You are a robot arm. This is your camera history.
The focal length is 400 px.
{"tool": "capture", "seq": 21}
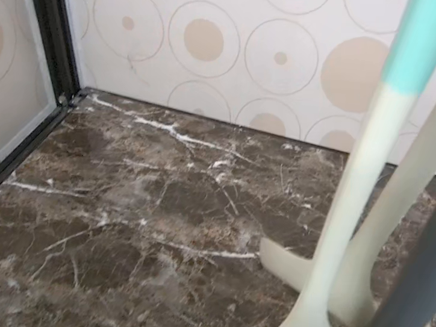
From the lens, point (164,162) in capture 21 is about five hundred thirty-six millimetres away.
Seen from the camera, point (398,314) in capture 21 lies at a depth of one hundred fifty-five millimetres.
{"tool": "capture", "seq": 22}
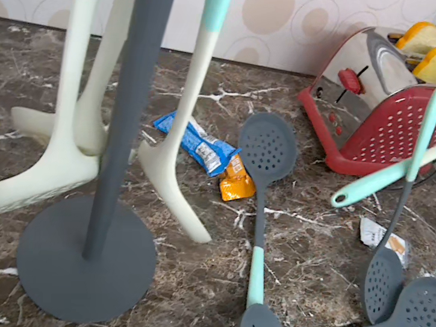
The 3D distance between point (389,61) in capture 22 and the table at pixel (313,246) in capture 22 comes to two hundred ninety-nine millimetres.
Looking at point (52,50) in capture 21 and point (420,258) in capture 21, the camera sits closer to point (420,258) in capture 21.
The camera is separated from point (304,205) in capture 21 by four hundred ninety-five millimetres.
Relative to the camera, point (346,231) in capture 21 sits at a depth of one hundred forty-six millimetres.
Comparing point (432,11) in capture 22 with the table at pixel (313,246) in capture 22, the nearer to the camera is the table at pixel (313,246) in capture 22.
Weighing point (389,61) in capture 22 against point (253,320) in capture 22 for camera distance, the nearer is point (253,320) in capture 22.
